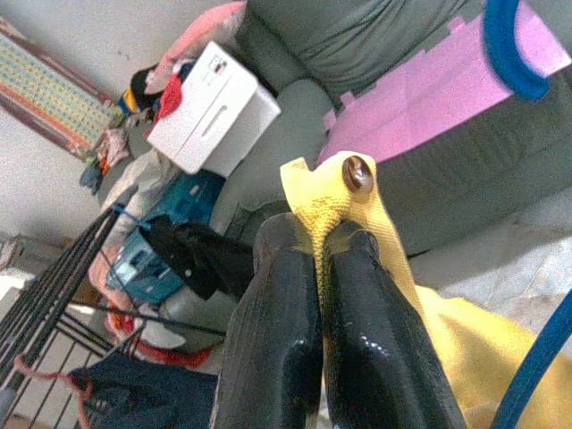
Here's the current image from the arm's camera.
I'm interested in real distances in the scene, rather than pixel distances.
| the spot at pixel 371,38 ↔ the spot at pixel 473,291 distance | 790 millimeters |
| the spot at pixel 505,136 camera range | 717 millimeters |
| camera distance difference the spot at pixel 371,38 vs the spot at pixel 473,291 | 155 millimeters |
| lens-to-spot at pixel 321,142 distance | 1070 millimeters |
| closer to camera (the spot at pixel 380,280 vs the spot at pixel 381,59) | the spot at pixel 380,280 |
